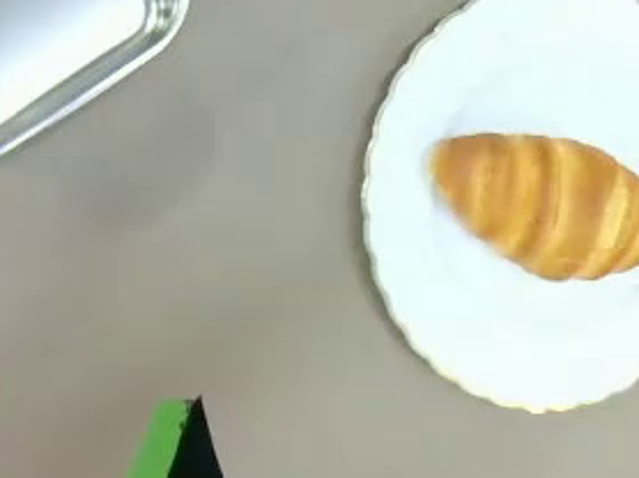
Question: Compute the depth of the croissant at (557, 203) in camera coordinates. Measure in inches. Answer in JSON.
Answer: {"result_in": 15.0}

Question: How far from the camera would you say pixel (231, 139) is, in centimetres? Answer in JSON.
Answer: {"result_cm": 38.6}

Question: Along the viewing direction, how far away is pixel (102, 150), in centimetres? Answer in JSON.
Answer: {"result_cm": 37.2}

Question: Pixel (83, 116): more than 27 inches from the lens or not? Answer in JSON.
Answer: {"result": false}

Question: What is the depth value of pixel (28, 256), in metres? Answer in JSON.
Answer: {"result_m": 0.369}

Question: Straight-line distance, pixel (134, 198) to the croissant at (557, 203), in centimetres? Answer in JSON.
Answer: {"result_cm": 19.7}

